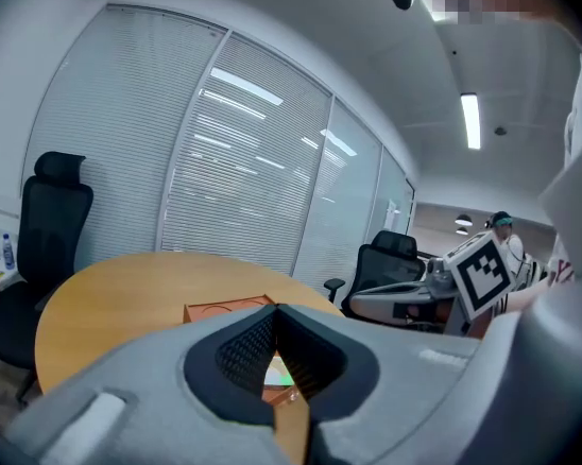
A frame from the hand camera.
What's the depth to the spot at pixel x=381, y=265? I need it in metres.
1.167 m from the camera.
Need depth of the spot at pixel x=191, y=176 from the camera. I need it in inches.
The spot at pixel x=191, y=176 sits about 32.8 in away.
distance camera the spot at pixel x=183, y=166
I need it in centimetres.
Roughly 79.1 cm from the viewpoint.
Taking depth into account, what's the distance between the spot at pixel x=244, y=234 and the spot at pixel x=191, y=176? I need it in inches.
20.7 in
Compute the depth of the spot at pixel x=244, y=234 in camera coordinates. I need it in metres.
Depth: 1.119 m.
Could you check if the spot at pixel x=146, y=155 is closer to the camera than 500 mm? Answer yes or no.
No.
